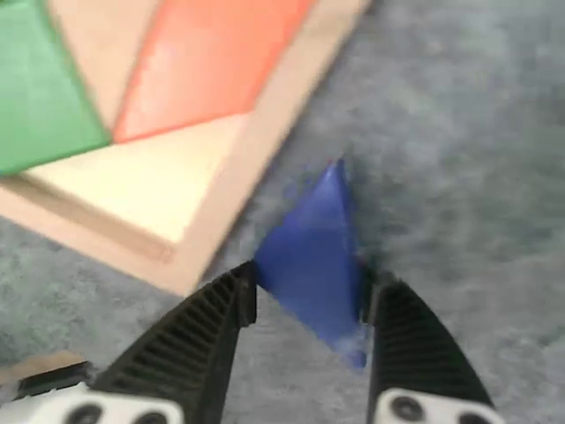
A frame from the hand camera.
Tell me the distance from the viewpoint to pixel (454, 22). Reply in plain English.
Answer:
Seen from the camera, pixel (454, 22) lies at a depth of 86 millimetres.
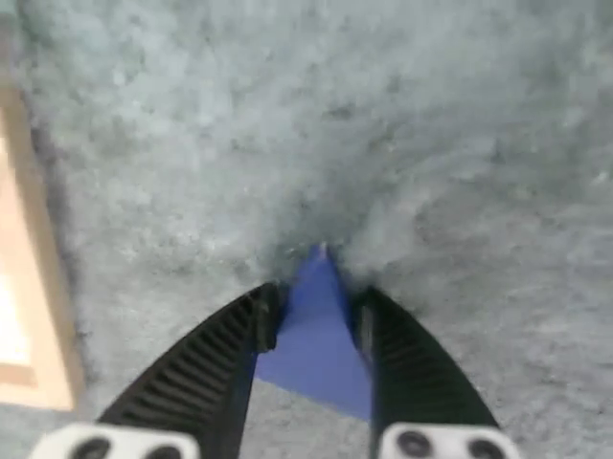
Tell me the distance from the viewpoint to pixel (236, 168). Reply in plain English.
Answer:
Seen from the camera, pixel (236, 168) lies at a depth of 102 millimetres.
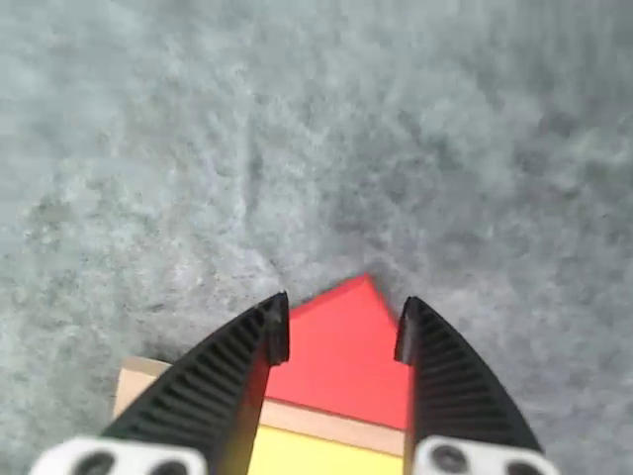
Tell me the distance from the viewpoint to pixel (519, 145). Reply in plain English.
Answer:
Seen from the camera, pixel (519, 145) lies at a depth of 140 millimetres.
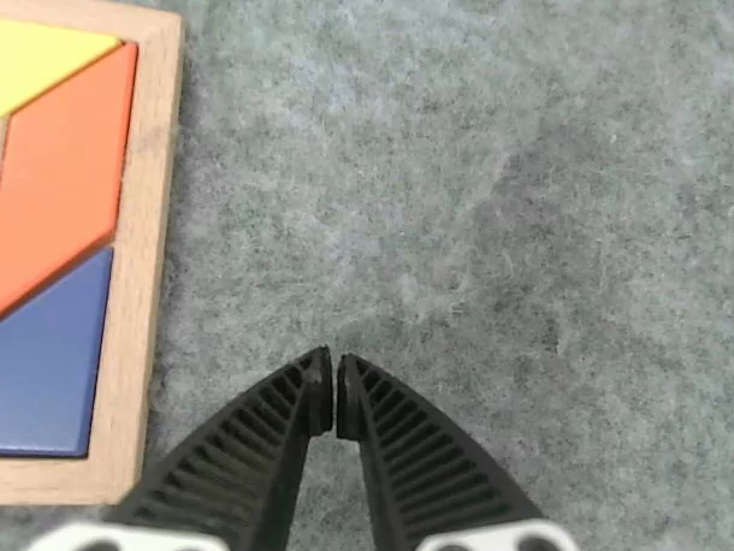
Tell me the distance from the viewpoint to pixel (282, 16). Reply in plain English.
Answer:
Seen from the camera, pixel (282, 16) lies at a depth of 152 millimetres.
